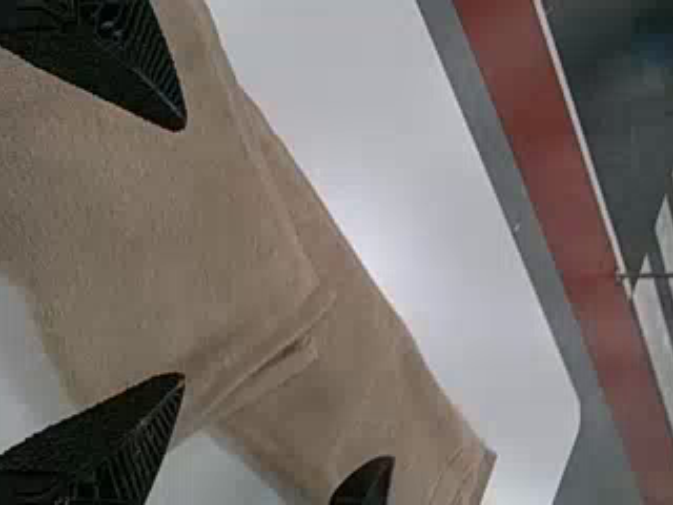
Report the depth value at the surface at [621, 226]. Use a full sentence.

The depth of the surface at [621, 226] is 324.9 cm.

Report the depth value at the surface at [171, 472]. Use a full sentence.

The depth of the surface at [171, 472] is 29.4 cm.

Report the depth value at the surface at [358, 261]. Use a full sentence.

The depth of the surface at [358, 261] is 39.5 cm.

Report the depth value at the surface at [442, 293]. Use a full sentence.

The depth of the surface at [442, 293] is 48.6 cm.

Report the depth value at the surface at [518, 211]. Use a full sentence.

The depth of the surface at [518, 211] is 228.0 cm.

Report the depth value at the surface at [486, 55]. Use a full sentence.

The depth of the surface at [486, 55] is 217.4 cm.

